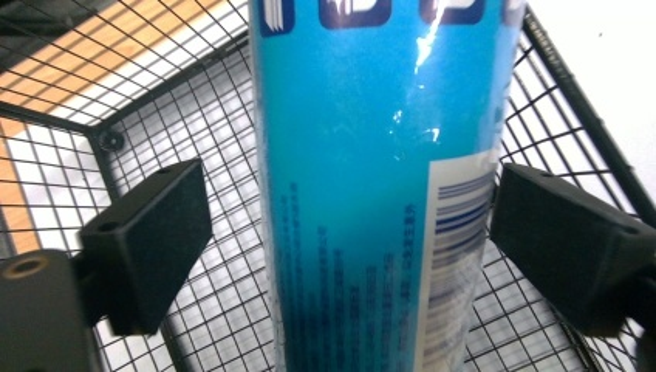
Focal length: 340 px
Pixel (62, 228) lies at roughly 194 millimetres from the camera.
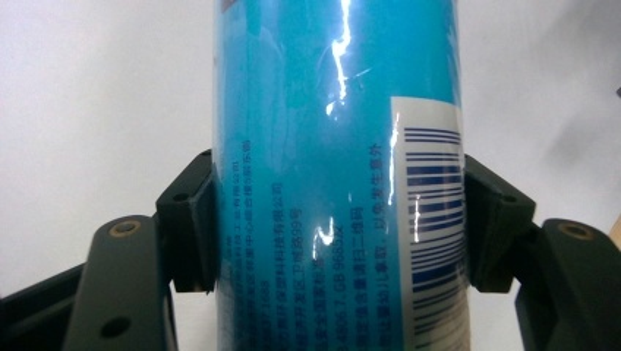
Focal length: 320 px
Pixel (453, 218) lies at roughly 73 millimetres from the camera.
